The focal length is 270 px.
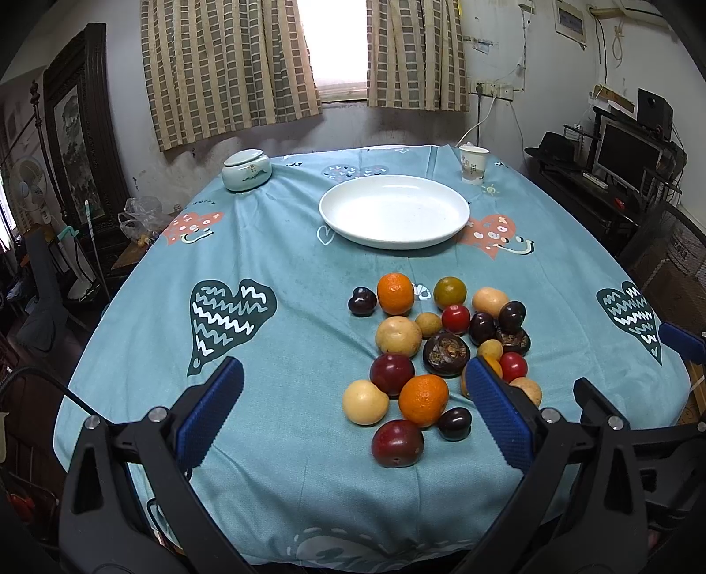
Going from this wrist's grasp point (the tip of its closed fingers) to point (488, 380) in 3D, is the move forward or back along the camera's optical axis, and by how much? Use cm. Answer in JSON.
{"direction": "back", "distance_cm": 4.3}

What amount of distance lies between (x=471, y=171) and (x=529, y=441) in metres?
0.618

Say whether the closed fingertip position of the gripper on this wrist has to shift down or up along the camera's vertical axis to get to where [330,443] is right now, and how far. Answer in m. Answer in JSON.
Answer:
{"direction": "down", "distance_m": 0.102}

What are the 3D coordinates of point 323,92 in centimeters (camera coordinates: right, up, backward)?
(-13.8, 87.0, -103.6)

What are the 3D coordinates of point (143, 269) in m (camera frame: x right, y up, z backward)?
(-0.398, 0.020, -0.404)

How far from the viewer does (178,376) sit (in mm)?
248

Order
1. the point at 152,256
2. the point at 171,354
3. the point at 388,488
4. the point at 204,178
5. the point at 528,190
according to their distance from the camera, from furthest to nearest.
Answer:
the point at 204,178 → the point at 528,190 → the point at 152,256 → the point at 171,354 → the point at 388,488

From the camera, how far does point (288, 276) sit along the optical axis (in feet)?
1.199

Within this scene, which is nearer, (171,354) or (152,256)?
(171,354)

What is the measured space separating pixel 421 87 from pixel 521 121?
2.131ft

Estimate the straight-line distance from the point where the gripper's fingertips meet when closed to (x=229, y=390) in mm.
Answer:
62

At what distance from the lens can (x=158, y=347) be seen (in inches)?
10.88

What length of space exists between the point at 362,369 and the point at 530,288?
0.249 meters

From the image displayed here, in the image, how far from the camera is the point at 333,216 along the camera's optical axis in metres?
0.450

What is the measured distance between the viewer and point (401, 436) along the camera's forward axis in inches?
6.74

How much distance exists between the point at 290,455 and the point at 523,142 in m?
1.643

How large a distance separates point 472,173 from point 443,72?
70.3 cm

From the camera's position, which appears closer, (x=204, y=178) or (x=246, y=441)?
(x=246, y=441)

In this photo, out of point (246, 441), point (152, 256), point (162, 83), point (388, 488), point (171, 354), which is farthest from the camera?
point (162, 83)

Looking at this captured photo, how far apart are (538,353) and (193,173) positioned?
1.591 m

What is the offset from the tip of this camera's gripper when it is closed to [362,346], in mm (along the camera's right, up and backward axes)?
(9, -32, -138)

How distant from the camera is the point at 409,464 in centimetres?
17.0

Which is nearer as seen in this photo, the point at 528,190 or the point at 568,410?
the point at 568,410

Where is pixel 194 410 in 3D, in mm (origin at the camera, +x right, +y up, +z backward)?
(-50, -41, -68)

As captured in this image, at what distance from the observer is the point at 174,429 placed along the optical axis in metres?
0.059

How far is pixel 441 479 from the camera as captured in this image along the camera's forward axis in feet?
0.533

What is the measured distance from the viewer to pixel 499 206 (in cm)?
47.5
